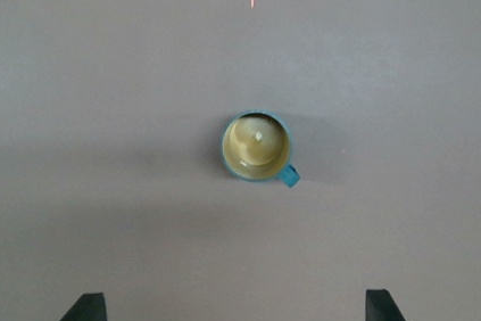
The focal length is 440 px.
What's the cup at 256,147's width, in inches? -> Approximately 3.6 in
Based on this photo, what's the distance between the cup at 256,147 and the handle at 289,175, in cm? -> Approximately 5.9 cm
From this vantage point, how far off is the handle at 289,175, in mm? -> Approximately 573 mm
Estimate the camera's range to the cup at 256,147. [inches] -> Approximately 23.2 in
